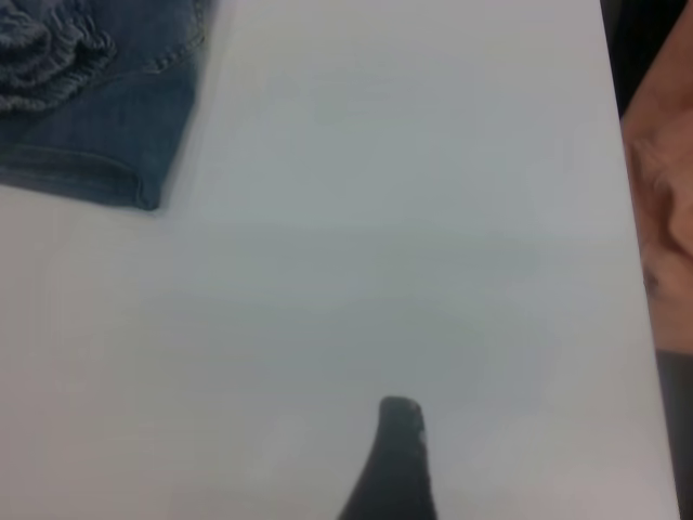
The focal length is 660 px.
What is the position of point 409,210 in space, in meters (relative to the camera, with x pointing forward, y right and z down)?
(0.488, 0.051, -0.041)

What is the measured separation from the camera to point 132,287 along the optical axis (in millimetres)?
454

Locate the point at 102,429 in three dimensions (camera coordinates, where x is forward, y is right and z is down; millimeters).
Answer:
(410, -147, 101)

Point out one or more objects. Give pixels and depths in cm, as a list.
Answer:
- big white table (412, 217): 48.5 cm
- bumpy waistband (44, 55): 50.3 cm
- blue pants (103, 118): 49.1 cm

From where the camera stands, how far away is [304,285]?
1.500 feet

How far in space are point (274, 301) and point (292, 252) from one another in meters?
0.040

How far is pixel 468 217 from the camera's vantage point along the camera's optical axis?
1.596 ft

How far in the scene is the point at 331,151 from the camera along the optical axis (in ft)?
1.683

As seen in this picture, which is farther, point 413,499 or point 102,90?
point 102,90

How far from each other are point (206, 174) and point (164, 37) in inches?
4.72

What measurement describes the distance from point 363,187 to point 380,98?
0.297ft

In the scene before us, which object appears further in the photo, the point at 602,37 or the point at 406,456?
the point at 602,37

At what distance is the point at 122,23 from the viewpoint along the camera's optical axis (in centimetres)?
53.1

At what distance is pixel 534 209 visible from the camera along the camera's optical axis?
49.1 centimetres

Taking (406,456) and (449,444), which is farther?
(449,444)

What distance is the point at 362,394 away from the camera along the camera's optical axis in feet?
1.385

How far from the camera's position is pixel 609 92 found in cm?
54.9

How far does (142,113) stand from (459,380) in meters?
0.301
